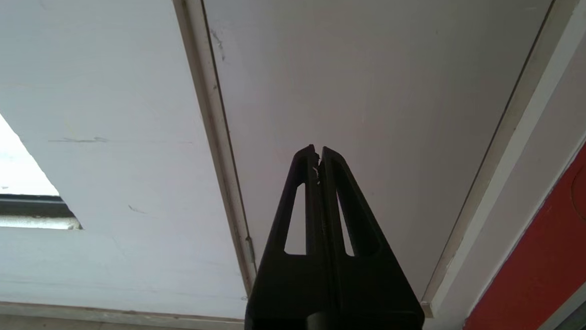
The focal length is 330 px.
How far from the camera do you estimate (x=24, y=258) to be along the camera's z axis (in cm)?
97.2

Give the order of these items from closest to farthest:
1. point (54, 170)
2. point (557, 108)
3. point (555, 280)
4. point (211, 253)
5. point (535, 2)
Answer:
point (535, 2) → point (557, 108) → point (555, 280) → point (54, 170) → point (211, 253)

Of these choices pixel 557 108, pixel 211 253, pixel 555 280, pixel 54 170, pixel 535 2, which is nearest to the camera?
pixel 535 2

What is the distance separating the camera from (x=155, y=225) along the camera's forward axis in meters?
0.805

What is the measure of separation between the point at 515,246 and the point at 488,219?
0.110 m

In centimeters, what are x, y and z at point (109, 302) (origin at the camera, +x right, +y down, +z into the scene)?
(-64.3, 48.0, 111.2)

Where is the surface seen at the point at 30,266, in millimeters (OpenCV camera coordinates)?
(-832, 323, 1005)

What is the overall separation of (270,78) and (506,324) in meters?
0.769

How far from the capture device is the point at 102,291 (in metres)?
1.065

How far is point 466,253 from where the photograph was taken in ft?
2.541

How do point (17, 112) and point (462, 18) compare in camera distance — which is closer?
point (462, 18)

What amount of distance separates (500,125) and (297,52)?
0.390 meters

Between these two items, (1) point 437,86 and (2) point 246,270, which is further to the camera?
(2) point 246,270

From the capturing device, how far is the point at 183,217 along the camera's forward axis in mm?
773

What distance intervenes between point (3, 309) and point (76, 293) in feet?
1.268

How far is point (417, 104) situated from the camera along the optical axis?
57.2 cm

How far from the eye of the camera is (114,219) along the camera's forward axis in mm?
801

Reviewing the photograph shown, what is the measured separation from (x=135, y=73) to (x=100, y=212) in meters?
0.421

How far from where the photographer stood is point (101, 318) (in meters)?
1.169

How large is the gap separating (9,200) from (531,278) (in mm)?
1319

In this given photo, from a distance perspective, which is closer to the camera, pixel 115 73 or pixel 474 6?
pixel 474 6

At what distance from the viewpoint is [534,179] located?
2.005ft

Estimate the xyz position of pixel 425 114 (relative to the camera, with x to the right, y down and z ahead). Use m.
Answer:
(0.236, -0.090, 0.584)
